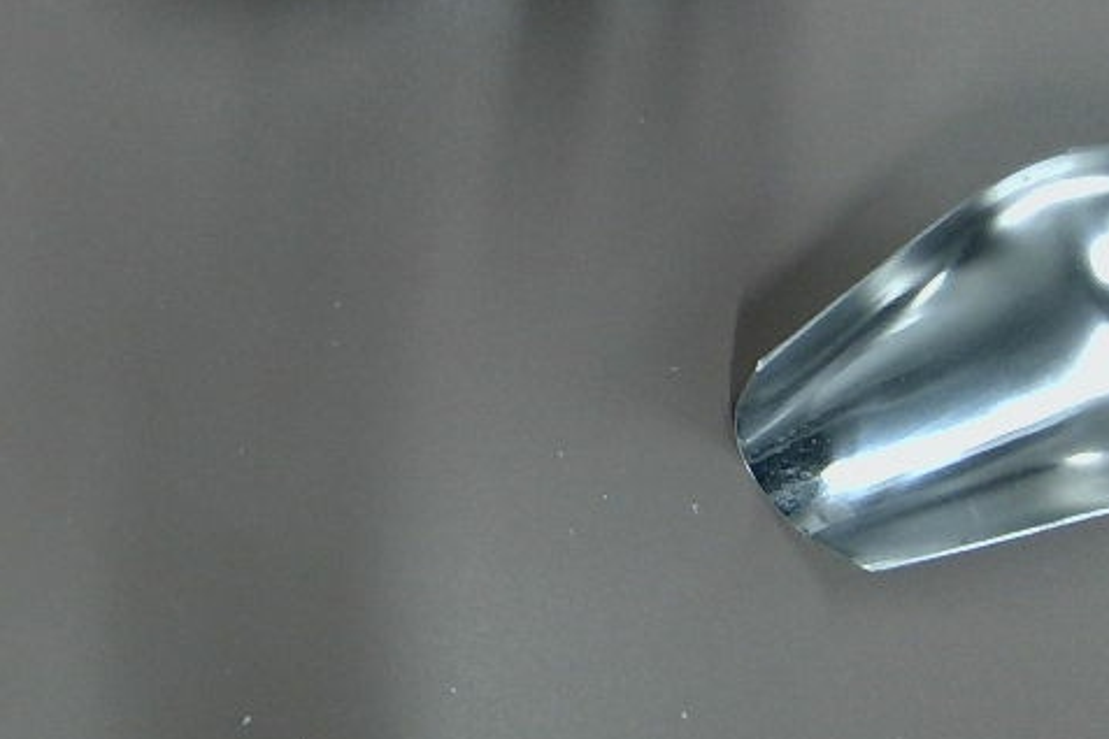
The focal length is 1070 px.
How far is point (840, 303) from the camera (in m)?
0.31
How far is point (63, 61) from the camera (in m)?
0.34
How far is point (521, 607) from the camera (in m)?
0.33
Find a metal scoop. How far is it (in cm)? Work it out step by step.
Location: (956, 410)
Edges: (924, 232), (1007, 537)
Apparent size = √((1007 - 924)² + (537 - 232)²) = 316 px
True size ≈ 9.0 cm
Distance = focal length · true size / apparent size = 1070 · 9.0 / 316 = 30.5 cm
